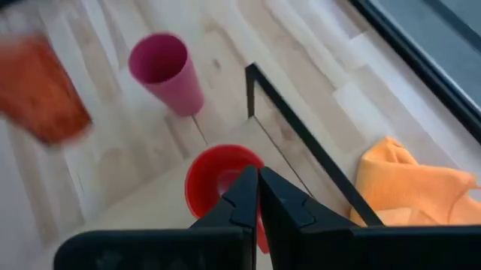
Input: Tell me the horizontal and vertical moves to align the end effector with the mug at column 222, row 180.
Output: Move 3.4 centimetres to the left and 11.9 centimetres down to align with the mug at column 222, row 180.
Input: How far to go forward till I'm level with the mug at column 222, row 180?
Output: About 19.2 centimetres, forward only.
